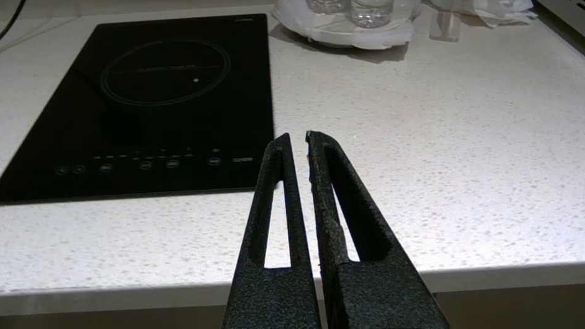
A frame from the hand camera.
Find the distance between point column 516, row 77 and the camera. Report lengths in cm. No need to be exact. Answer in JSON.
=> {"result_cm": 57}
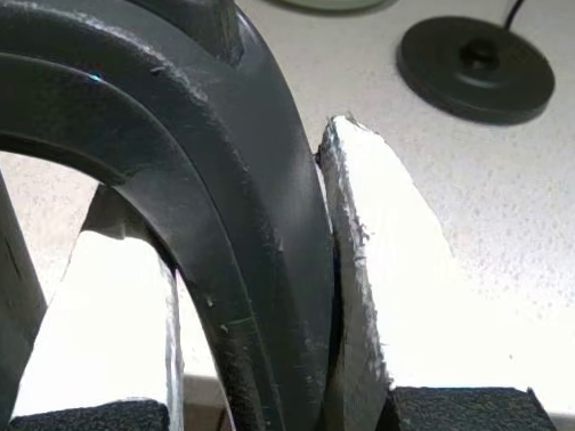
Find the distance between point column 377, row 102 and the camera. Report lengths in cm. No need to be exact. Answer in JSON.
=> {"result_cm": 67}
